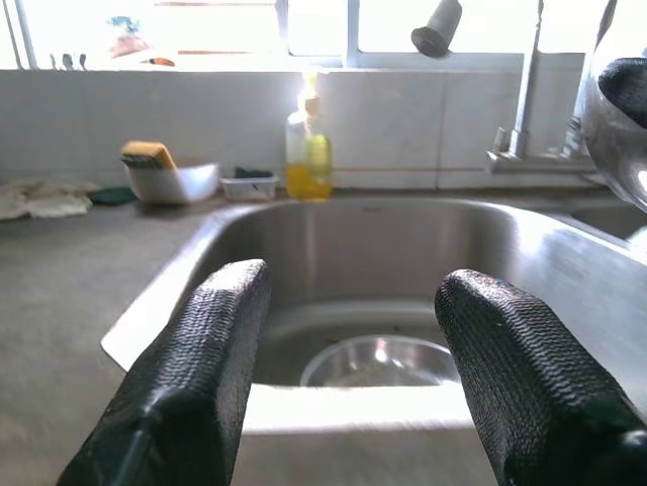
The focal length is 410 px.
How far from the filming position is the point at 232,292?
7.7cm

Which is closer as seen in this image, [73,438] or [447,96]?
[73,438]

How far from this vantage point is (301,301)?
634mm

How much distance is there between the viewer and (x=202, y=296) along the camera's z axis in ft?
0.247

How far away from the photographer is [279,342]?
578 millimetres

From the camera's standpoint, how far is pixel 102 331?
26.7 centimetres

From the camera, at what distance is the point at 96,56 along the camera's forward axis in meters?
0.806

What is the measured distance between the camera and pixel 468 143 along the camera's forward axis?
26.31 inches

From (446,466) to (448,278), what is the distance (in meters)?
0.106

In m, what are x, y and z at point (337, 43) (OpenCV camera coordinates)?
(0.020, -0.339, 0.697)

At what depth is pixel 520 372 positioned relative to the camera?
0.066 metres

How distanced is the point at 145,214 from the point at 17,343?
311 millimetres

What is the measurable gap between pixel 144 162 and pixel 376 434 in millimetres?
482

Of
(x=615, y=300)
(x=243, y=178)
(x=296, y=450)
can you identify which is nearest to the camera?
(x=296, y=450)

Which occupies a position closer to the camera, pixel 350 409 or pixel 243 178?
pixel 350 409

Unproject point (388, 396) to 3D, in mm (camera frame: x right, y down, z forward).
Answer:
(32, 77, 206)

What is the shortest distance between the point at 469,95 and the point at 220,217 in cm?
42.9
